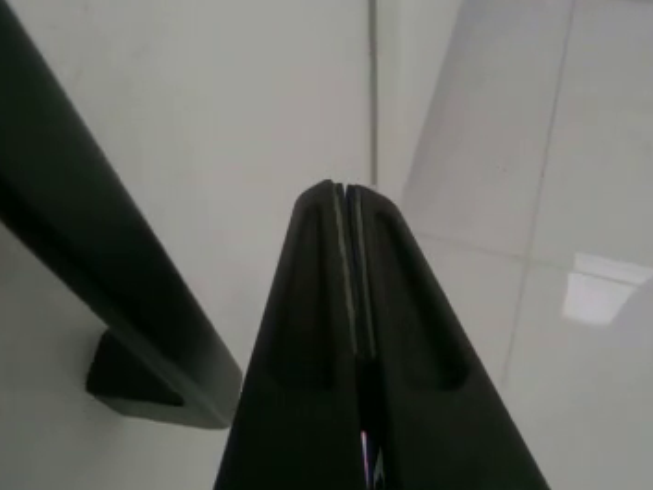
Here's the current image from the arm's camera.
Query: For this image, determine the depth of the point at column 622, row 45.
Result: around 98.9 centimeters
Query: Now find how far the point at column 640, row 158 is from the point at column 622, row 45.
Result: around 23.5 centimeters
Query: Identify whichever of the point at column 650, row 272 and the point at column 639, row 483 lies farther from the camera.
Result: the point at column 650, row 272
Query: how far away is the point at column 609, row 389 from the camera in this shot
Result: around 70.7 centimeters
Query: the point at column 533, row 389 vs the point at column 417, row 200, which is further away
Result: the point at column 417, row 200
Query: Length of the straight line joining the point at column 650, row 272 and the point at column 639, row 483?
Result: around 25.9 centimeters
